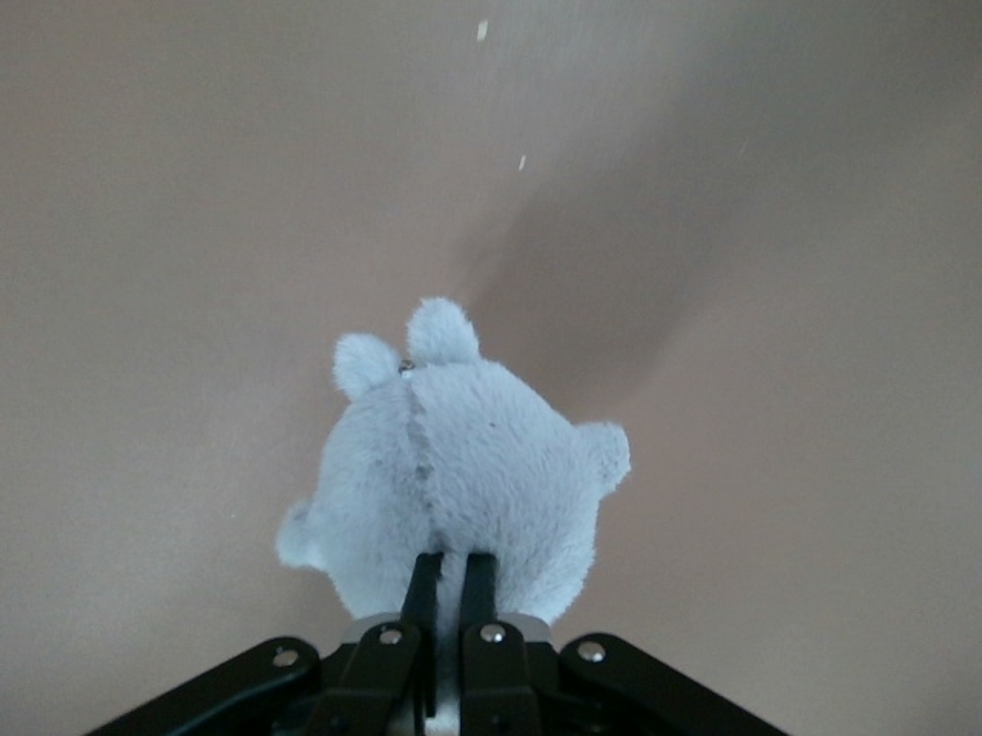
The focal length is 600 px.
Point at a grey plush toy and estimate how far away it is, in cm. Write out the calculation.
Location: (451, 460)
Edge pixels: (341, 421), (575, 597)
Size in pixels = sqrt((575 - 341)^2 + (597 - 421)^2) = 293 px
Real size ≈ 8.1 cm
Depth = focal length * real size / size in pixels = 600 * 8.1 / 293 = 16.6 cm
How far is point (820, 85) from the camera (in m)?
0.27
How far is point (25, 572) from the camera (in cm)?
31.3
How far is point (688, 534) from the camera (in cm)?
31.8
